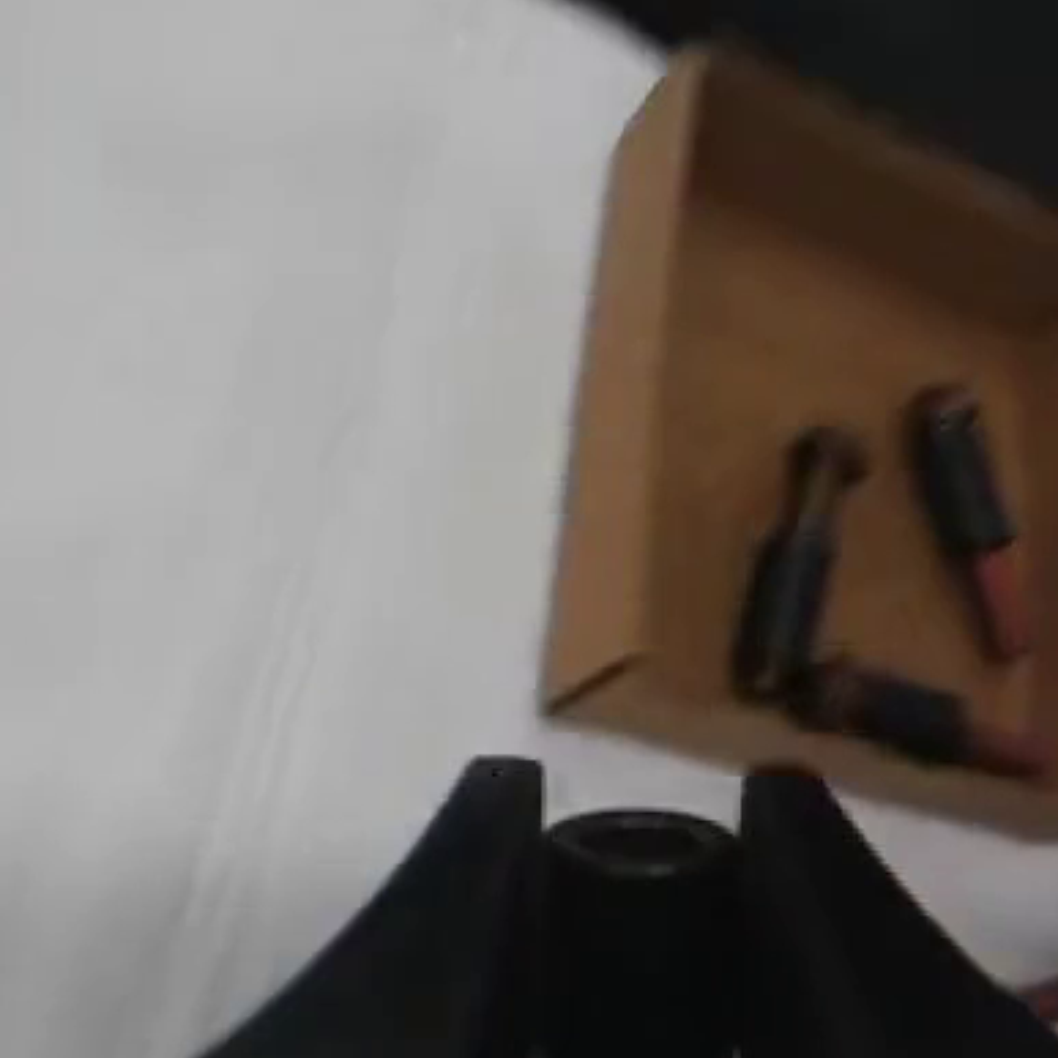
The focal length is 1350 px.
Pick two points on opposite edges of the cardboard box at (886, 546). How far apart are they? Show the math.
Real span ≈ 17.1 cm
Opposite edges: (855, 792), (937, 152)
Apparent span = √((937 − 855)² + (792 − 152)²) = 645 px
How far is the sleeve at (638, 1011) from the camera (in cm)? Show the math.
Real span ≈ 1.5 cm
Opposite edges: (543, 1009), (738, 1015)
Apparent span = √((738 − 543)² + (1015 − 1009)²) = 195 px
Distance from the camera = focal length × real span / apparent span = 1350 × 1.5 / 195 = 10.4 cm
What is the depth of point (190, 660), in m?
0.26
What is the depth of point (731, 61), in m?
0.34
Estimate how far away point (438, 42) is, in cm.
34.4
